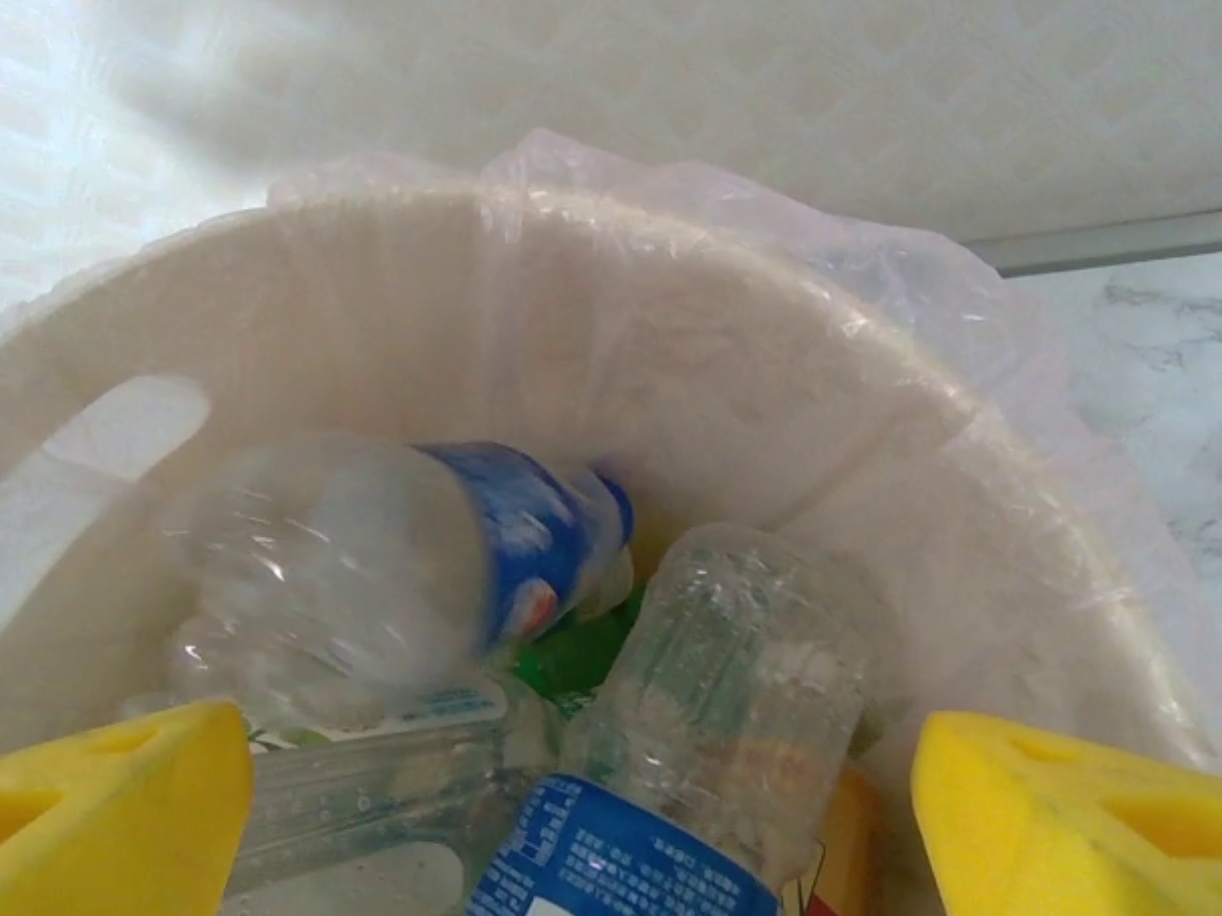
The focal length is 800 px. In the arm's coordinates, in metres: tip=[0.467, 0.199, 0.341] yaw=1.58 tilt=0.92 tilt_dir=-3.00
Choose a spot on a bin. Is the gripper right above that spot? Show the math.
Bin: pixel (826, 381)
Spot straight below the gripper: (653, 798)
Gap right in the picture ~ 0.042 m
Gap up in the picture ~ 0.071 m
Picture right, in the arm's axes = (cos(yaw), sin(yaw)) = (cos(1.58), sin(1.58)) = (-0.009, 1.000)
Picture up, in the arm's axes = (-sin(yaw), cos(yaw)) = (-1.000, -0.009)
Move = gap right * picture right + gap up * picture up = 0.042 * (-0.009, 1.000) + 0.071 * (-1.000, -0.009) = (-0.071, 0.041) m
Goal = tip + move = (0.467, 0.199) + (-0.071, 0.041) = (0.396, 0.240) m
Length of the move = sqrt((-0.071)**2 + 0.041**2) = 0.082 m
Lined up (within 0.02 m)? 0.082 >= 0.02, so no
